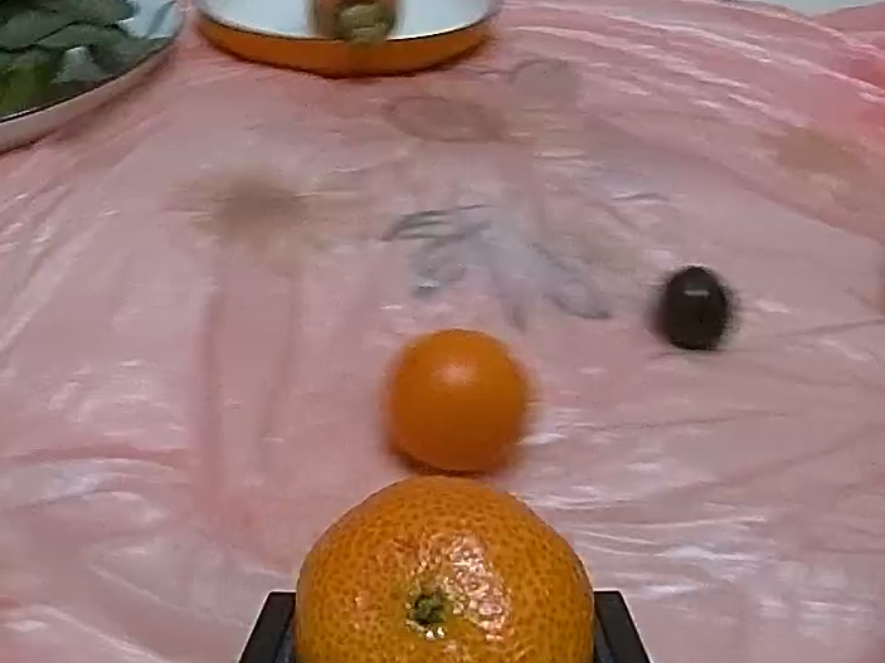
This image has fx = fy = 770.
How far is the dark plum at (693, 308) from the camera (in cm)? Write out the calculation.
Physical span ≈ 2.8 cm
Edges: (693, 266), (693, 349)
Span in the image = 349 - 266 = 83 px
Depth = focal length * physical span / span in the image = 770 * 2.8 / 83 = 26.0 cm
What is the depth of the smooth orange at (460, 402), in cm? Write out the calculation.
Physical span ≈ 4.0 cm
Edges: (382, 396), (531, 409)
Span in the image = sqrt((531 - 382)^2 + (409 - 396)^2) = 150 px
Depth = focal length * physical span / span in the image = 770 * 4.0 / 150 = 20.5 cm
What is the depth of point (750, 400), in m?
0.237
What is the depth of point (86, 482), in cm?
18.8
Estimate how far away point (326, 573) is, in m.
0.103
